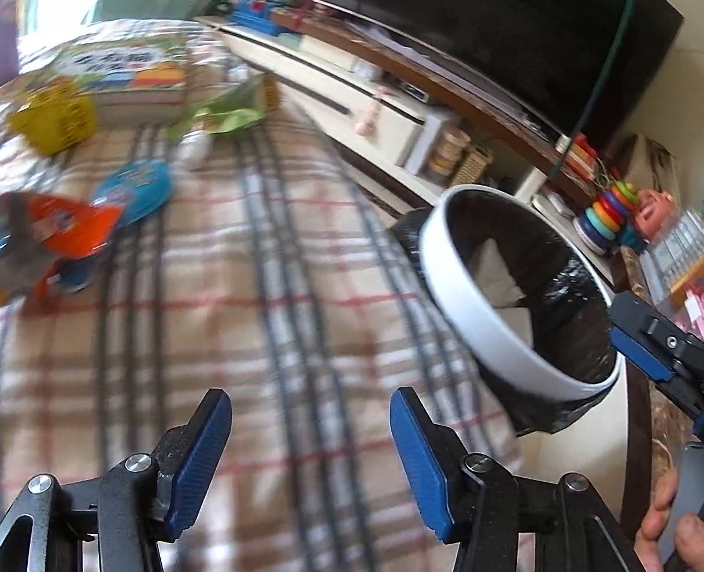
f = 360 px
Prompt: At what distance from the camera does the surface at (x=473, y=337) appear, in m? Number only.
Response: 0.204

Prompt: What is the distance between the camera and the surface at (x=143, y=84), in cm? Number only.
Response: 22.7

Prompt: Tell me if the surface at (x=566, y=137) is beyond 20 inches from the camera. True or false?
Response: true

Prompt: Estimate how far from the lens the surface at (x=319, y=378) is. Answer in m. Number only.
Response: 0.158

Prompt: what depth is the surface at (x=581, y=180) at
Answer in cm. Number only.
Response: 89.7

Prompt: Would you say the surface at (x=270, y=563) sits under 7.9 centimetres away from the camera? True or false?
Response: false

